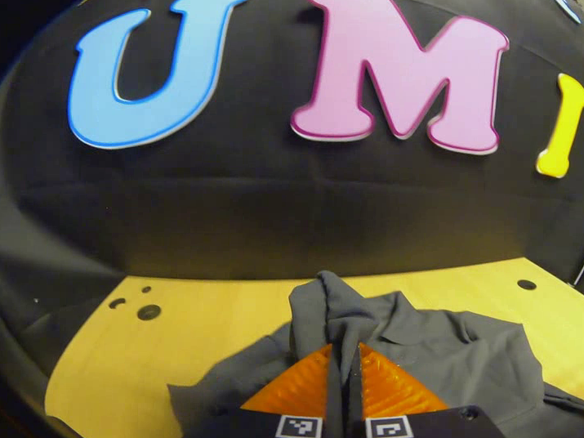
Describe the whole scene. A crumpled grey cloth lies on a light yellowish tabletop that has a few dark round spots on it, and a gripper with orange fingers is at the cloth, with part of the fabric bunched up between them. Behind the table is a black backdrop with large blue, pink and yellow letters on it. Small black-and-white square markers can be seen on the gripper at the bottom of the view.
Give the depth of the spot at pixel 320,189 relative to the camera. I need it in inches. 16.0
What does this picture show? A gripper with orange fingers is at a crumpled piece of grey cloth on a yellowish table, with large colourful letters on a dark backdrop behind it.
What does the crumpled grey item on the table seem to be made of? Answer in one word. Fabric
Say whether the table at 216,324 is located less than 8 in from the camera that shot this. Nope
What's the distance to the spot at 470,357 from the camera position, in inches? 10.3
Looking at this photo, what's the depth of the spot at pixel 260,251, in inches? 18.5
